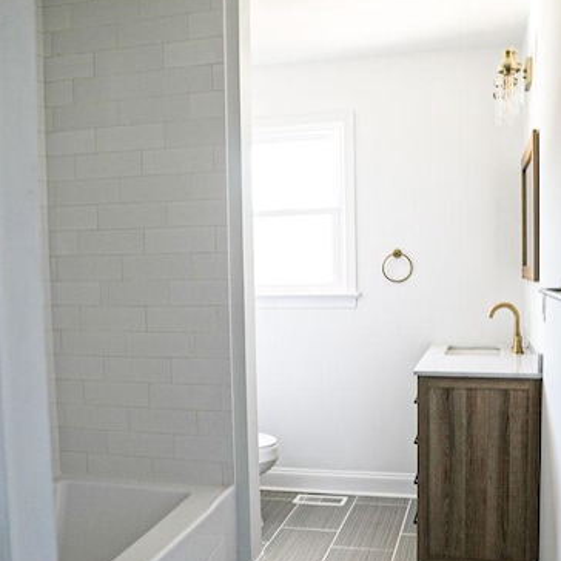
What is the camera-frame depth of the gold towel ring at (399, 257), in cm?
397.3
